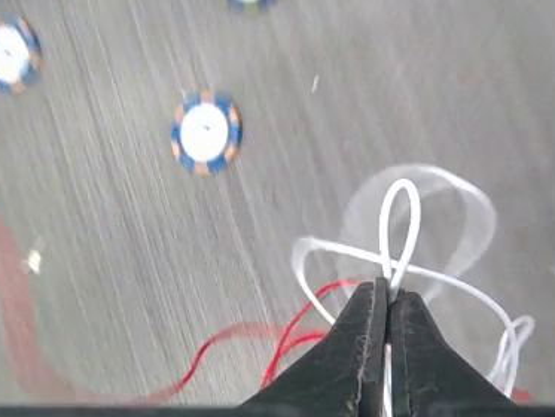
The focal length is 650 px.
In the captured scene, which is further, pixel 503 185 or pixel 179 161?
pixel 179 161

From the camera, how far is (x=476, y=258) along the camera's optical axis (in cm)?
29.0

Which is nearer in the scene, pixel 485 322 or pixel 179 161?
pixel 485 322

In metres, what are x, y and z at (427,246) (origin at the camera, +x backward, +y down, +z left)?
(-0.300, 0.018, -0.072)

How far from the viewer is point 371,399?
0.276ft

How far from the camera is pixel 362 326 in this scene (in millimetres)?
114

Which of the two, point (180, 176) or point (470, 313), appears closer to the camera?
point (470, 313)

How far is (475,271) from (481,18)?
0.121m

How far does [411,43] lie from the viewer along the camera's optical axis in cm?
31.2

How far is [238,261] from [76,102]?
13.5 cm

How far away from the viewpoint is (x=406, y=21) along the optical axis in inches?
12.36

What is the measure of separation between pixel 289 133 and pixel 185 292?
0.327 feet

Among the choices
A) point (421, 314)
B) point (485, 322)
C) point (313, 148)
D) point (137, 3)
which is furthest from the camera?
point (137, 3)

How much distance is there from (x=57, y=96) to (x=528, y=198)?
0.269 meters

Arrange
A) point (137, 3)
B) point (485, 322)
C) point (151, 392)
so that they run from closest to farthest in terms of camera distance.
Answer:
point (485, 322), point (151, 392), point (137, 3)

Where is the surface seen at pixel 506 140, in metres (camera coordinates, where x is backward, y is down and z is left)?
(-0.289, -0.032, -0.107)

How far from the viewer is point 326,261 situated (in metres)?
0.320

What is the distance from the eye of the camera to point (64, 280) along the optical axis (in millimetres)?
383

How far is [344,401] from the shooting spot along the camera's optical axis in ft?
0.267

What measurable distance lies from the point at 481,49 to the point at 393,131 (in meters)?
0.057

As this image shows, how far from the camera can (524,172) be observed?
11.19 inches

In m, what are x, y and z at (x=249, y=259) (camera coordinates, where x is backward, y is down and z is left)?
(-0.338, 0.026, 0.013)

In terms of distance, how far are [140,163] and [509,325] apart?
213mm
